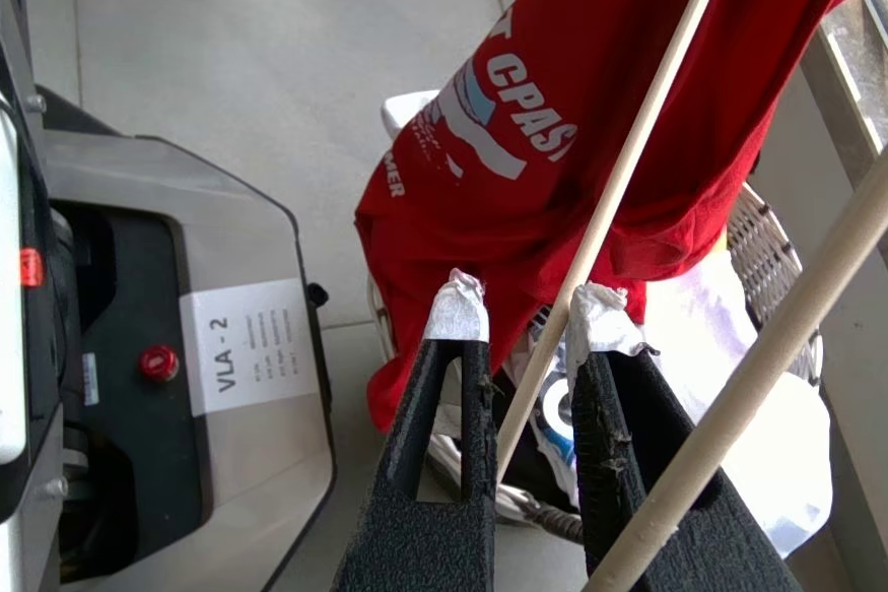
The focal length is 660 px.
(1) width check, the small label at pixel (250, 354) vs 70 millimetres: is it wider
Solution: yes
